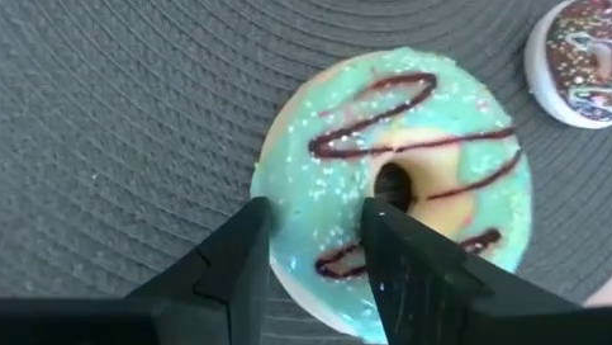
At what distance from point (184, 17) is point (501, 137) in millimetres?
100

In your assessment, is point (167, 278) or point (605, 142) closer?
point (167, 278)

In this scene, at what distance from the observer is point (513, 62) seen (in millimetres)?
162

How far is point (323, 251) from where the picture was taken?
10.4 centimetres

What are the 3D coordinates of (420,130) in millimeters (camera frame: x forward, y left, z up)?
(111, -30, 11)

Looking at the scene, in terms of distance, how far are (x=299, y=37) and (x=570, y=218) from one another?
12.2cm

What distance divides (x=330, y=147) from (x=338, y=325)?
0.045m

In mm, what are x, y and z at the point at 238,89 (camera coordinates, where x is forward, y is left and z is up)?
(125, 21, 26)

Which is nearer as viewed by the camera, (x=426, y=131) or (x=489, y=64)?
(x=426, y=131)

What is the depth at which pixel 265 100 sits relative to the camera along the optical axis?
12.7 cm

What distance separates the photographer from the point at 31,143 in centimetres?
10.5

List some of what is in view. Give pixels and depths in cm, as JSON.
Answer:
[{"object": "green donut", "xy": [423, 146], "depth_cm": 11.2}]

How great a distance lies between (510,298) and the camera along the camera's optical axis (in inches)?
2.50

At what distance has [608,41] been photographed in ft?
0.522

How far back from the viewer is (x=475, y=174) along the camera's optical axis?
116 mm

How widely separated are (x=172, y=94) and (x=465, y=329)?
0.096 metres

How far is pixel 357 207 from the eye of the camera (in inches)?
4.14

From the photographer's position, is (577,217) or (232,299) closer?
(232,299)
